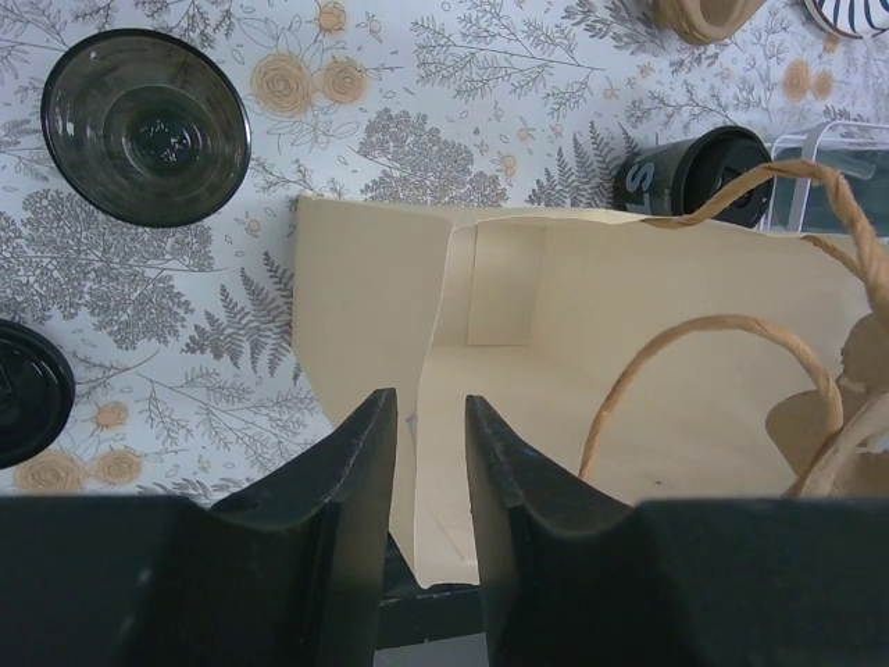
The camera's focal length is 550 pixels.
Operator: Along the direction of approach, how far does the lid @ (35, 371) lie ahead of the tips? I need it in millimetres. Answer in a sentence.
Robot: It's 107 millimeters.
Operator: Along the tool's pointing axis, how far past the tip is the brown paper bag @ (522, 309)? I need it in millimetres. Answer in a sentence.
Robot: I'd say 221 millimeters.
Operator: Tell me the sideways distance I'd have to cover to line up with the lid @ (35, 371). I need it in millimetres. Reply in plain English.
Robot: 236 millimeters to the left to line up with the lid @ (35, 371).
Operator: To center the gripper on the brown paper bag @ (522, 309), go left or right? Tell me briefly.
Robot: Right!
